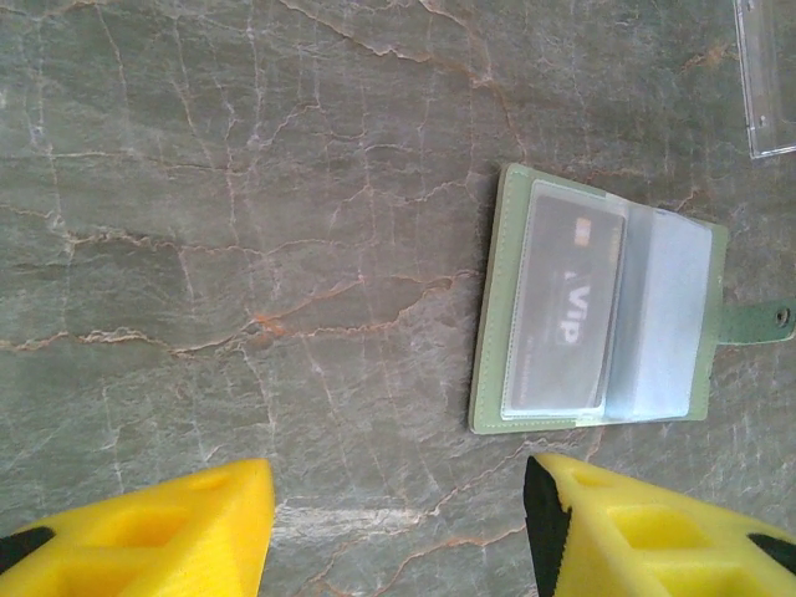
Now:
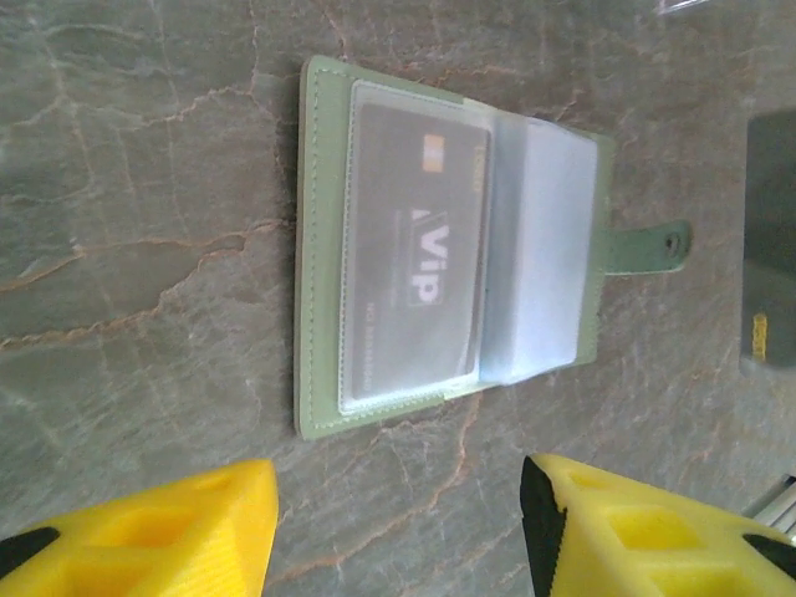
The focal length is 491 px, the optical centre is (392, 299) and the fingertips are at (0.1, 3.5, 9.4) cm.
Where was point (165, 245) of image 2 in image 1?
[406, 280]
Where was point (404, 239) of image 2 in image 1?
[558, 293]
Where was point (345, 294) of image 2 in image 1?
[514, 327]
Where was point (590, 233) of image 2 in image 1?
[704, 305]
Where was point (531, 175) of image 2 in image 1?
[656, 253]
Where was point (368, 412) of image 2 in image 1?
[520, 422]
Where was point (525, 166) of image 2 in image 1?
[651, 245]
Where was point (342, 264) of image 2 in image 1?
[514, 305]
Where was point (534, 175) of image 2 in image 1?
[658, 253]
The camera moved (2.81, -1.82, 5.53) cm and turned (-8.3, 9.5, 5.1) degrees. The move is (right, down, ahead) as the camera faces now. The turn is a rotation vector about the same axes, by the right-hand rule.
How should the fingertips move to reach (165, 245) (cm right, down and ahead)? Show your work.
Match in image 1: (406, 280)
Lens distortion: small
With the camera's turn undone = (406, 280) rotated by (8.3, -9.5, -5.1) degrees = (319, 210)
Shift in x = 319 - 165 = 154 px
Pixels from centre = 319 - 392 = -73 px
Depth = (focal length × move right - pixels from centre × move ahead) / shift = (491 × 2.81 - (-73) × 5.53) / 154 = (1379.71 - (-403.69)) / 154 = 1783.4 / 154 = 11.6 cm
Right of the camera = (x - centre x) × depth / focal length = (165 - 392) × 11.6 / 491 = -5.4 cm
Down from the camera = (y - centre y) × depth / focal length = (245 - 299) × 11.6 / 491 = -1.3 cm
Offset = (right, down, depth) - fingertips = (-5.4, -1.3, 11.6) - (0.1, 3.5, 9.4) = (-5.5, -4.8, 2.2) cm
Between the fingers? no
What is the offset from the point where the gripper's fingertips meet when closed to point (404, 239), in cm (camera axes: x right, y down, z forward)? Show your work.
Match in image 1: (558, 293)
Lens distortion: small
With the camera's turn undone = (558, 293) rotated by (8.3, -9.5, -5.1) degrees = (469, 212)
Shift in x = 469 - 404 = 65 px
Pixels from centre = 469 - 392 = 77 px
Depth = (focal length × move right - pixels from centre × move ahead) / shift = (491 × 2.81 - 77 × 5.53) / 65 = (1379.71 - 425.81) / 65 = 953.9 / 65 = 14.7 cm
Right of the camera = (x - centre x) × depth / focal length = (404 - 392) × 14.7 / 491 = 0.4 cm
Down from the camera = (y - centre y) × depth / focal length = (239 - 299) × 14.7 / 491 = -1.8 cm
Offset = (right, down, depth) - fingertips = (0.4, -1.8, 14.7) - (0.1, 3.5, 9.4) = (0.3, -5.3, 5.3) cm
Between the fingers? no
